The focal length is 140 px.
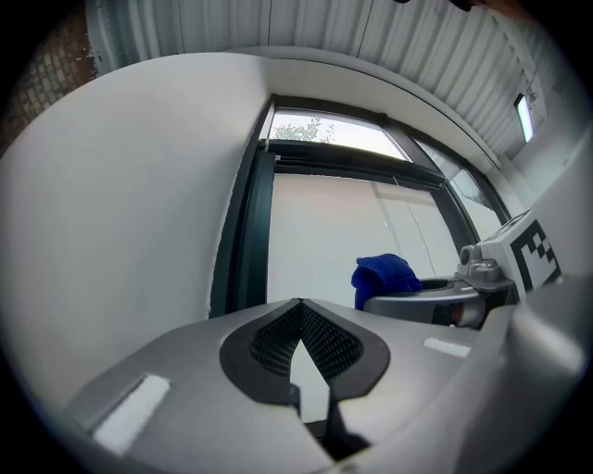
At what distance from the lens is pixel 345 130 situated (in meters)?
0.901

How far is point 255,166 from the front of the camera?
38.5 cm

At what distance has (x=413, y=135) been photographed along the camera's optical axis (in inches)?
38.74

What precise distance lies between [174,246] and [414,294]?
252 mm

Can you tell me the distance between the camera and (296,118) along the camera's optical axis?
0.903 meters

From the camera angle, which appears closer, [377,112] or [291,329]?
[291,329]

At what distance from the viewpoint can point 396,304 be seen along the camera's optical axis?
0.312ft

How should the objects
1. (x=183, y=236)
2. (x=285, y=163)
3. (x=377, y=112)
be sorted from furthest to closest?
1. (x=377, y=112)
2. (x=285, y=163)
3. (x=183, y=236)

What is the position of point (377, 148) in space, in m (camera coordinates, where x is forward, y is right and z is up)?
(0.849, 0.572, 0.623)

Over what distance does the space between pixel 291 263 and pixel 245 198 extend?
193 mm

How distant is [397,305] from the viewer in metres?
0.094

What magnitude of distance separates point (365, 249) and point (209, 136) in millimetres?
452

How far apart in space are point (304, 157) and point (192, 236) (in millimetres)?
391

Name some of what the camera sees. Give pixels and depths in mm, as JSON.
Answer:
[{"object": "cloth", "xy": [384, 274], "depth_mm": 104}]

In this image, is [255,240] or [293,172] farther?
[293,172]

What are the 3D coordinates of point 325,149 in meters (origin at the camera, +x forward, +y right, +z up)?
(0.412, 0.087, 0.276)

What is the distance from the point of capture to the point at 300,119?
2.955 ft

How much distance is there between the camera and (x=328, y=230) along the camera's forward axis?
397mm
